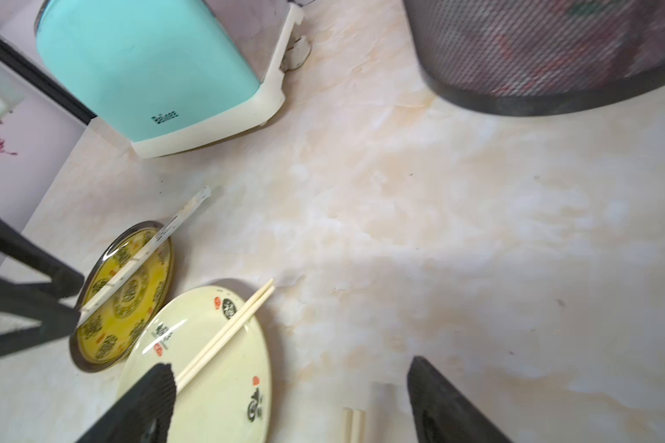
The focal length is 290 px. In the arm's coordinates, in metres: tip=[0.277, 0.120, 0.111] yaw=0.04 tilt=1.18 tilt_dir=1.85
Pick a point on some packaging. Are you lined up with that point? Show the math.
Packaging: pixel (167, 231)
Going straight down, the gripper lands at: (375, 408)
Error right in the image ≈ -0.185 m
Error up in the image ≈ 0.152 m
Image right, in the arm's axes = (cos(yaw), sin(yaw)) = (cos(0.04), sin(0.04)) = (0.999, 0.040)
Image up, in the arm's axes = (-sin(yaw), cos(yaw)) = (-0.040, 0.999)
Move = error right * image right + error up * image up = -0.185 * (0.999, 0.040) + 0.152 * (-0.040, 0.999) = (-0.191, 0.144) m
New position = tip + move = (0.277, 0.120) + (-0.191, 0.144) = (0.086, 0.264) m
Distance to move = sqrt((-0.191)^2 + 0.144^2) = 0.239 m
Lined up (within 0.02 m)? 0.239 >= 0.02, so no
